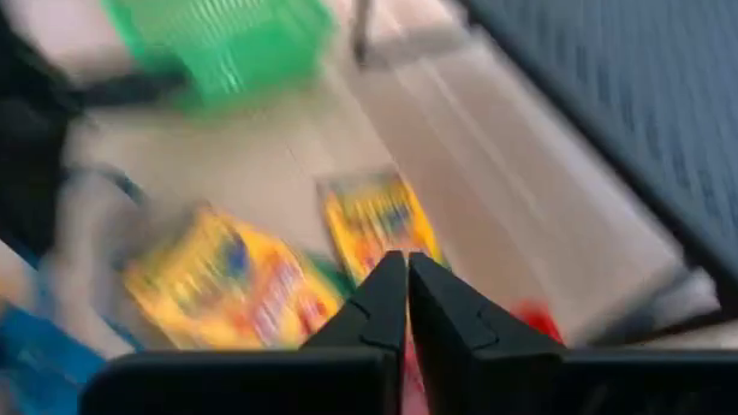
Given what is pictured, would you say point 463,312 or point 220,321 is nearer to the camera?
point 463,312

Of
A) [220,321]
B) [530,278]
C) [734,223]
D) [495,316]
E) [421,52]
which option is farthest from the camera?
[421,52]

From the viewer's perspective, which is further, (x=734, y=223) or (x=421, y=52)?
(x=421, y=52)

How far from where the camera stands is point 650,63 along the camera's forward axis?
20.7 cm

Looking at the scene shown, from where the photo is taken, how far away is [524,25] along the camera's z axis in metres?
0.210

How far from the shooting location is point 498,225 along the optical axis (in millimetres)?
308

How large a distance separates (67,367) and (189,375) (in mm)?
262

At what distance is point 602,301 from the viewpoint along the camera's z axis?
0.952 ft

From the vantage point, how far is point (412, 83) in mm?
373

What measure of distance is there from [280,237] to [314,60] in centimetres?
16.3

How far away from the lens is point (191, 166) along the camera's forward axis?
0.297 metres

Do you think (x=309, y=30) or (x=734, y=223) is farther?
(x=309, y=30)

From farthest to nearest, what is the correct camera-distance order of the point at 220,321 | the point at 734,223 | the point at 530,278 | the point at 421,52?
the point at 421,52 → the point at 530,278 → the point at 220,321 → the point at 734,223

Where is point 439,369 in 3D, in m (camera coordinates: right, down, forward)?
(0.014, 0.032, 0.078)

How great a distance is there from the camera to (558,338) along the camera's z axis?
0.210m

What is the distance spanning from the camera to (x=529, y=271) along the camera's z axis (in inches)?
11.53

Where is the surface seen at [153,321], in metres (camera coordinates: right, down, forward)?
(-0.126, 0.067, 0.229)

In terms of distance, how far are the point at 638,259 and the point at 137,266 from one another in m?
0.371

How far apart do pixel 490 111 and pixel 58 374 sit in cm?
37.7

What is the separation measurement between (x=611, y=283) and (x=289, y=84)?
310 mm

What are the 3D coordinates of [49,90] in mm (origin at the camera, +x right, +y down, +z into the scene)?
(-142, -52, 173)

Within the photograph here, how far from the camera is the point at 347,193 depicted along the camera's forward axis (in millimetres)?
299

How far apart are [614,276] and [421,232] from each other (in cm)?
15.9
